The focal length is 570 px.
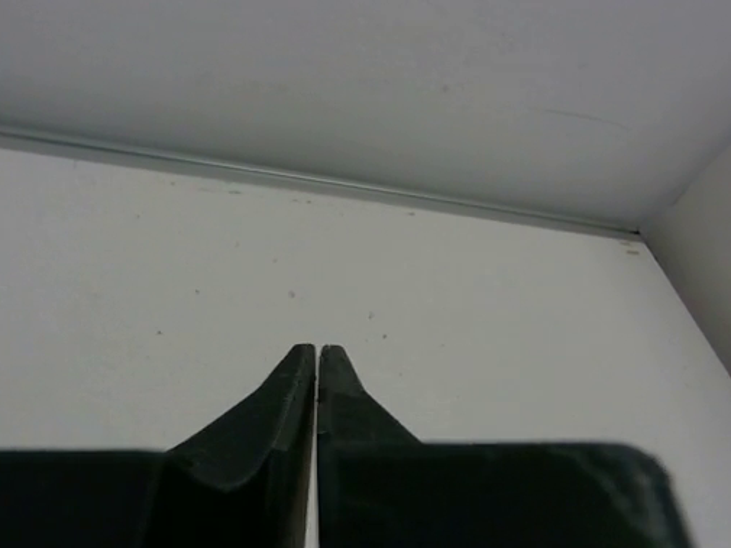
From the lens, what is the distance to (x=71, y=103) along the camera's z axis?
2.056 ft

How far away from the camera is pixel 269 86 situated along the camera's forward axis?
67.0 cm

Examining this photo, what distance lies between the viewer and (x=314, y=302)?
0.597 metres

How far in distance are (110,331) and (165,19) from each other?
33.2 cm

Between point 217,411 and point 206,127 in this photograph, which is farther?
point 206,127

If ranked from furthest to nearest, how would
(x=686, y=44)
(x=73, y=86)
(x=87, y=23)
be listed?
(x=686, y=44) > (x=73, y=86) > (x=87, y=23)

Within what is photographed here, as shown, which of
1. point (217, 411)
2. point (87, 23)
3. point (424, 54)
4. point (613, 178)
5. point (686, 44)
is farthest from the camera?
point (613, 178)

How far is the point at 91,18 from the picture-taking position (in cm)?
56.7

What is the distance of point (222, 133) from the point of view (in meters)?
0.703

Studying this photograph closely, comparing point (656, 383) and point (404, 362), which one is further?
point (656, 383)

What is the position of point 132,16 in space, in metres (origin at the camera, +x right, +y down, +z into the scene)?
(-0.240, -0.265, 0.575)

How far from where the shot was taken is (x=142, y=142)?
26.98 inches

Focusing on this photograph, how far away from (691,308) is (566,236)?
267 millimetres

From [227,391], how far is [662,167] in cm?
79.2

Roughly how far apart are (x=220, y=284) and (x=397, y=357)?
7.75 inches

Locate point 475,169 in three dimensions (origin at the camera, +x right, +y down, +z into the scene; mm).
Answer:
(161, -153, 848)

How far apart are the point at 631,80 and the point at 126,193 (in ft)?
2.186

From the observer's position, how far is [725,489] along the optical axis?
25.67 inches

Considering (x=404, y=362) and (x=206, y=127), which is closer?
(x=404, y=362)

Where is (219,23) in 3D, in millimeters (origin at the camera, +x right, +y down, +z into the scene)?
(-156, -267, 601)

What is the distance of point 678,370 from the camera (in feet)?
2.507

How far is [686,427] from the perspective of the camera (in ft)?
2.285

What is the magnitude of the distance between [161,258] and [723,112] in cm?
83.0
